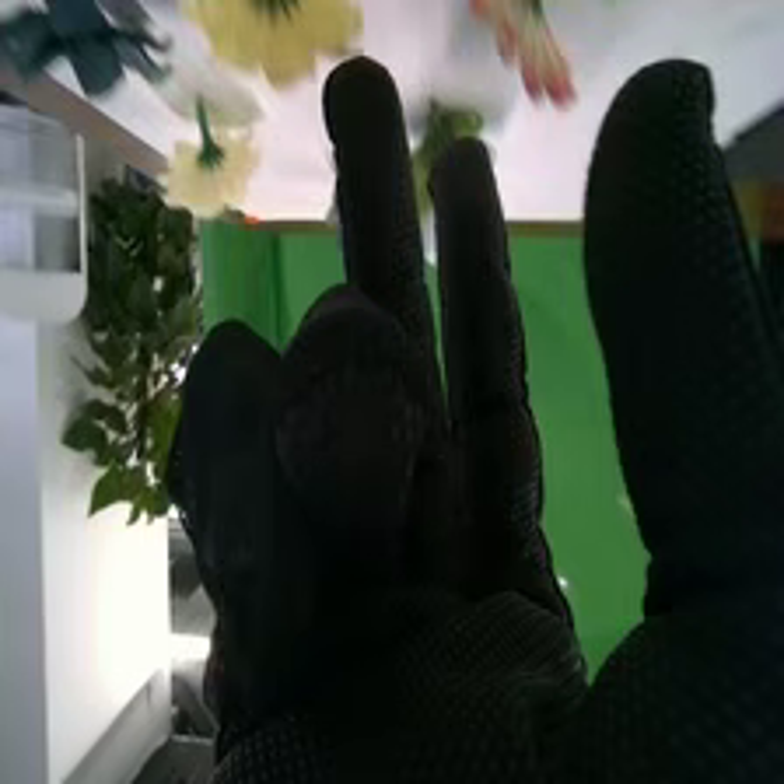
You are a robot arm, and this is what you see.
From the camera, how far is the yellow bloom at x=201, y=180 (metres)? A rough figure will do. ~0.2 metres
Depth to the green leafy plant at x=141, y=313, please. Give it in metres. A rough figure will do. ~2.6 metres
